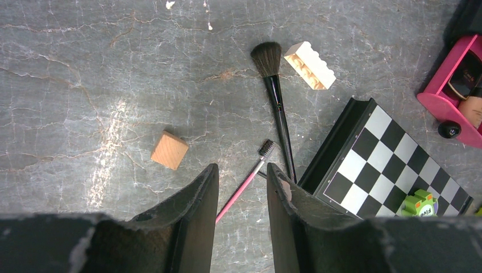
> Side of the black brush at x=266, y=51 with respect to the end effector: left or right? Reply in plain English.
Right, judging by the image.
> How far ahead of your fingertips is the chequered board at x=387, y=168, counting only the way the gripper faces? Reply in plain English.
About 4.3 inches along the axis.
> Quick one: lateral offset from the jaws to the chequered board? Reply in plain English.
Should be 8.3 inches to the right.
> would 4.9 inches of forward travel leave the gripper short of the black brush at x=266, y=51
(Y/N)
Y
